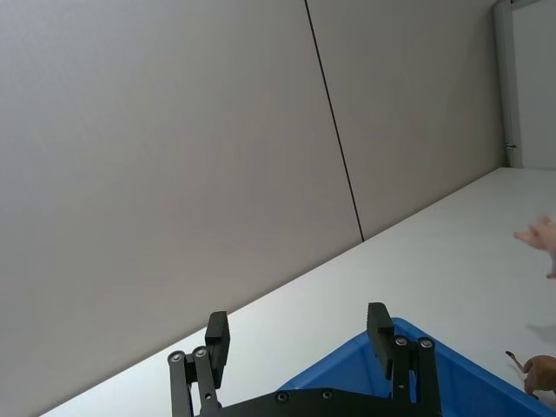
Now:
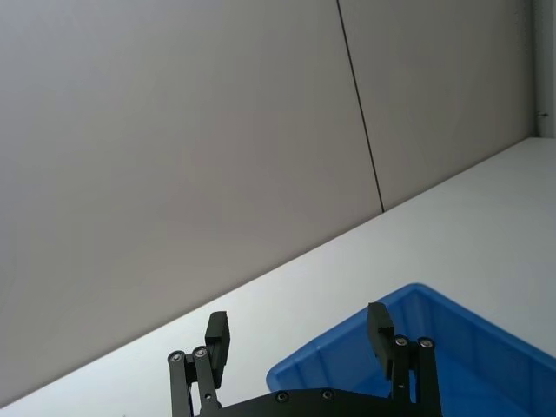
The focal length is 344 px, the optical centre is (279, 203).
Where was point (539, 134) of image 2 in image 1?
[509, 164]
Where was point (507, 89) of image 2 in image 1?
[476, 123]
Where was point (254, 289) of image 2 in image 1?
[233, 323]
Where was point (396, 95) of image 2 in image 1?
[372, 127]
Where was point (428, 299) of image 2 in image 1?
[406, 334]
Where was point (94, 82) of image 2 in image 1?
[71, 114]
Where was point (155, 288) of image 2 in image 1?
[130, 324]
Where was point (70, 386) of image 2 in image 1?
out of view
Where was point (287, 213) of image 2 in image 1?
[266, 244]
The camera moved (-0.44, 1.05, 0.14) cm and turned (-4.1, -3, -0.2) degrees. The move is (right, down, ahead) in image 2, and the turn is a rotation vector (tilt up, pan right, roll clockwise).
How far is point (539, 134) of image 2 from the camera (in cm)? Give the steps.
In image 1: (509, 164)
Lens distortion: small
Corrected for the turn = (509, 164) rotated by (4.1, 3, 0.2) degrees = (539, 138)
Shift in y = 138 - 134 = 4 px, too small to triangulate
Depth by eye ≈ 75.4 cm
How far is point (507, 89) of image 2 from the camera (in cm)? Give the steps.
In image 1: (476, 123)
Lens distortion: small
Corrected for the turn = (476, 123) rotated by (4.1, 3, 0.2) degrees = (505, 94)
Shift in y = 94 - 89 = 5 px, too small to triangulate
Depth by eye ≈ 71.0 cm
